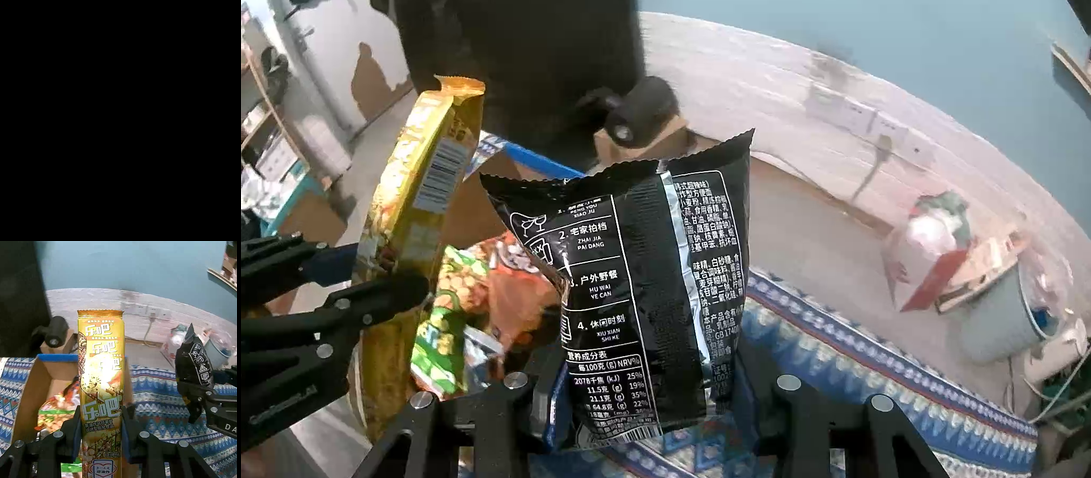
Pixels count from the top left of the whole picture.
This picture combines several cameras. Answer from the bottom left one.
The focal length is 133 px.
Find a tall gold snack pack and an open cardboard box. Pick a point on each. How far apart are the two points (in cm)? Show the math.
Tall gold snack pack: at (101, 380), depth ≈ 9.9 cm
Open cardboard box: at (40, 380), depth ≈ 32.7 cm
Gap in the image plane ≈ 15.8 cm
Depth gap = 32.7 - 9.9 = 22.8 cm
Straight-line distance = sqrt(gap in the image plane^2 + depth gap^2) = sqrt(15.8^2 + 22.8^2) = 27.7 cm
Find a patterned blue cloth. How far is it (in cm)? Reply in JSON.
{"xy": [157, 402], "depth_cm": 33.6}
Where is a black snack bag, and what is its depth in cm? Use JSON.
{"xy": [195, 363], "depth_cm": 14.0}
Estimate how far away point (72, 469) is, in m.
0.194
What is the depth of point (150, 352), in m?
0.954
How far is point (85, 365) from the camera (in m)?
0.098
